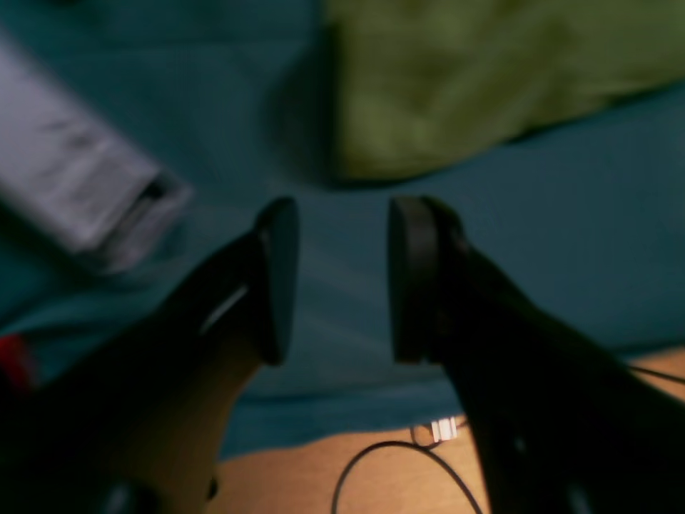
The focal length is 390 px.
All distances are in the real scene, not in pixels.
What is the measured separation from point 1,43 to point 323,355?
199 millimetres

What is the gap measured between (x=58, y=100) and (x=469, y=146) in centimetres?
18.7

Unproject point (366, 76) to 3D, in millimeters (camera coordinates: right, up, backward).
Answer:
(12, 87, -187)

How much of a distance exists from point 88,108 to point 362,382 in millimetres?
187

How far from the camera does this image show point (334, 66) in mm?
187

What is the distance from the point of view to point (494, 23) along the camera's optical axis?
0.185 metres

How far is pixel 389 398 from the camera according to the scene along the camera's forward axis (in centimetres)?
19.9

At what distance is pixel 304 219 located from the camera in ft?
0.631

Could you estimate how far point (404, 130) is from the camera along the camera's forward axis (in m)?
0.189

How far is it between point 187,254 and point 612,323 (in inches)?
8.73

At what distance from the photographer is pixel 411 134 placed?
189mm

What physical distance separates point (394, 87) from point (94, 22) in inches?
5.65

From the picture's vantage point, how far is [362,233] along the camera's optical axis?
0.634 feet

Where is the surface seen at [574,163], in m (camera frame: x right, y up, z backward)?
(0.118, 0.047, -0.193)

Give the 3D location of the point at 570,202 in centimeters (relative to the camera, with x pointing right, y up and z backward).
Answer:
(11.7, 2.8, -19.4)

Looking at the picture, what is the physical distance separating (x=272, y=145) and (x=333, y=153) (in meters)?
0.030

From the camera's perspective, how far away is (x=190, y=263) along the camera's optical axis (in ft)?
0.632

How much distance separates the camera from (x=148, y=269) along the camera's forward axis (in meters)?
0.191
